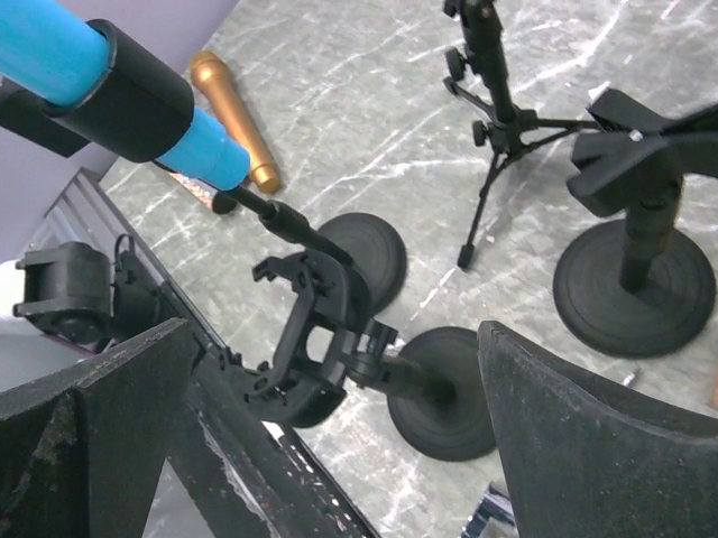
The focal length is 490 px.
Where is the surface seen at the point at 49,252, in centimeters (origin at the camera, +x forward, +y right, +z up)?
(45.6, -29.5, 1.5)

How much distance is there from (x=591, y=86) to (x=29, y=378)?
748mm

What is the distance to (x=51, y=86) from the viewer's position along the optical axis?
0.171 m

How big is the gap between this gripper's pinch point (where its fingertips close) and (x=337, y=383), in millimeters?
128

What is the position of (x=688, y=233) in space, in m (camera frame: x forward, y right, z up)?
(0.375, 0.253, 0.027)

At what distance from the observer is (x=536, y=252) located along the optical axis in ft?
1.371

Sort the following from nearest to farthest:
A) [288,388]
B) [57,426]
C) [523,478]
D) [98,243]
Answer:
1. [57,426]
2. [523,478]
3. [288,388]
4. [98,243]

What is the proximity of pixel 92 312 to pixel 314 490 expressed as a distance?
26.6 centimetres

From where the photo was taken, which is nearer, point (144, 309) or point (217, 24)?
point (144, 309)

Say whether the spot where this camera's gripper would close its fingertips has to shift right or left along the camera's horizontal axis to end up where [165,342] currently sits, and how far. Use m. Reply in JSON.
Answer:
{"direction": "left", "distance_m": 0.043}

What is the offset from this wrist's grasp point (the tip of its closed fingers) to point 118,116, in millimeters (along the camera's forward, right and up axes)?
(38, -86, 78)

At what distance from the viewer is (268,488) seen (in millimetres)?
456

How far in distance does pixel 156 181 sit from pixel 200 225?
0.117m

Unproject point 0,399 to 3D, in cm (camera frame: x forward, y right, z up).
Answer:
(8.5, -6.4, -2.3)

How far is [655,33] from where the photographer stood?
429mm

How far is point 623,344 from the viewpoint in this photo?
35.9 cm

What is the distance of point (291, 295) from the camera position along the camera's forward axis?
50.8cm

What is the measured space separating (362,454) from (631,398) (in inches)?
14.79

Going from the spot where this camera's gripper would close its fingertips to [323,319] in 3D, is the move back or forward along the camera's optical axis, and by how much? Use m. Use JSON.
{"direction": "forward", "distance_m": 0.131}

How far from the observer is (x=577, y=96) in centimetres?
44.1

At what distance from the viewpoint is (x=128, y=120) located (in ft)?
0.623

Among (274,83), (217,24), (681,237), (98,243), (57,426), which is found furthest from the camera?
(217,24)

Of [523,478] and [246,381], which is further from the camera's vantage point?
[246,381]

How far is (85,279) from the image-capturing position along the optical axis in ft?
1.509

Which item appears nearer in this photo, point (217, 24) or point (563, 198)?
point (563, 198)

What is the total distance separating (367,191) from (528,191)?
0.523 feet

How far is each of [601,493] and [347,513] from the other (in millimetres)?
392
